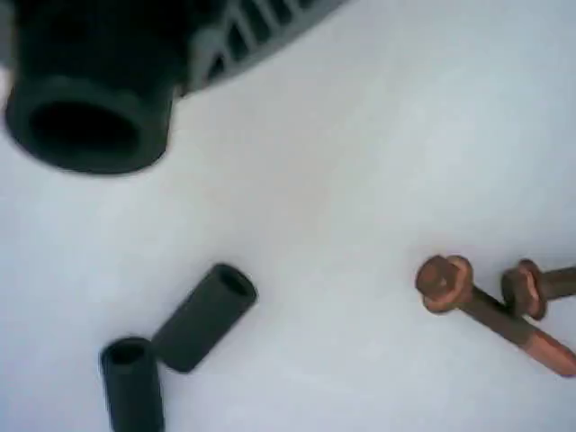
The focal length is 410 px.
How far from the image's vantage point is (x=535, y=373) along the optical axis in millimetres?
231

